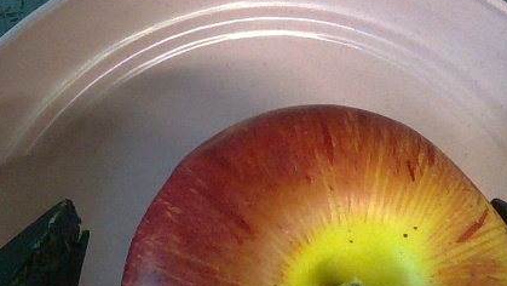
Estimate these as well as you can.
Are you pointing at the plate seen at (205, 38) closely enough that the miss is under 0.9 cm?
No.
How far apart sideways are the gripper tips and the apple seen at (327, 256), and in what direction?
Right: 0.6 cm.
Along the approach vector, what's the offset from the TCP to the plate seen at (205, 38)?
About 6.0 cm.
